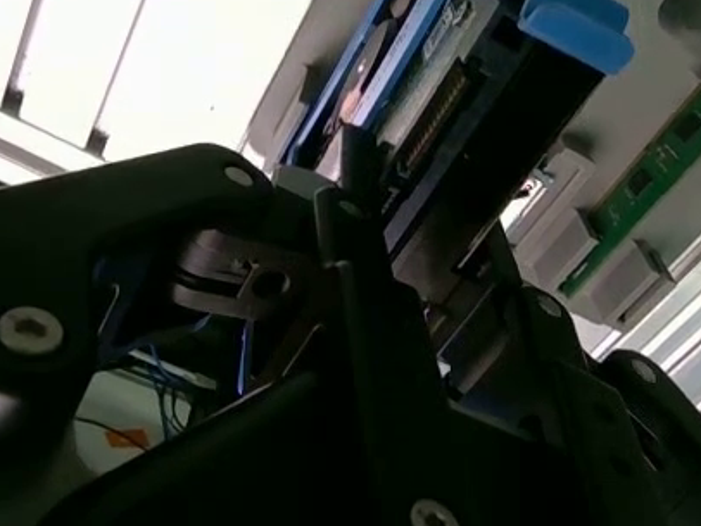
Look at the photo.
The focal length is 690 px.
Is the disk at (492, 78) at less than 5 centimetres from the camera? -> Nope.
Is point (432, 25) at less than 19 centimetres from the camera? -> Yep.
Is point (615, 523) at less than 10 centimetres from the camera? -> Yep.
Is point (581, 326) at less than 60 centimetres from the camera? -> Yep.
Is point (63, 95) at less than 40 centimetres from the camera? -> Yep.
Is point (650, 414) at less than 5 centimetres from the camera? -> Nope.
Could you estimate how far point (491, 502) is from the camera, in centimeters? -> 7.7 centimetres.
